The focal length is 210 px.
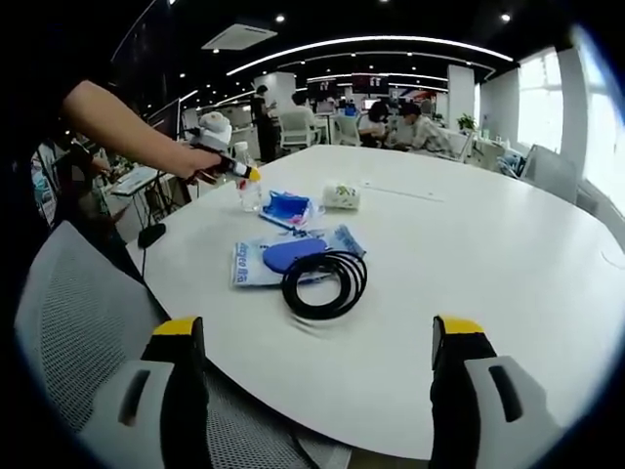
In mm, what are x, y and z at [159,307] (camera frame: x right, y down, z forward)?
(-276, 135, 267)

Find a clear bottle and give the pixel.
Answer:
[252,196]

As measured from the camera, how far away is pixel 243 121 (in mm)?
4863

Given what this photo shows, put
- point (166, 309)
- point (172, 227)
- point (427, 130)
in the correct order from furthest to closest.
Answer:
point (427, 130), point (172, 227), point (166, 309)

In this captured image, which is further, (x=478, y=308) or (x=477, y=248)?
(x=477, y=248)

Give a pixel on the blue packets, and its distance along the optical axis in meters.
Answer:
[250, 274], 0.309 meters

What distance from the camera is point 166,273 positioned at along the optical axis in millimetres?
329

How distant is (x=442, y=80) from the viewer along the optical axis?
3813mm

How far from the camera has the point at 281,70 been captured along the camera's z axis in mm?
4661

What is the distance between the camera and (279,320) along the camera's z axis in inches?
9.77

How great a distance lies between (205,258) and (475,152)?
3.616 metres

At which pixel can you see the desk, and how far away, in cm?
[488, 264], 28.4 cm

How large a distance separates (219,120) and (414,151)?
7.189ft

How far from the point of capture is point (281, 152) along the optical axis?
3483 mm

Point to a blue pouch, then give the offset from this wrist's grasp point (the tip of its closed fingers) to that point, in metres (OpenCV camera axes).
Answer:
[286,208], offset (-0.080, -0.106, 0.345)

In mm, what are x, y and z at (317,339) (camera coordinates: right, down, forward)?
(2, 130, 222)

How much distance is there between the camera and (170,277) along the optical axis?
320 mm

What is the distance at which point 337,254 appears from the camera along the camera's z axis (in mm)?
309

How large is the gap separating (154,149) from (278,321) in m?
0.347

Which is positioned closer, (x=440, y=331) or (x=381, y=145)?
(x=440, y=331)

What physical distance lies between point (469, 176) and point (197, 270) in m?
1.008
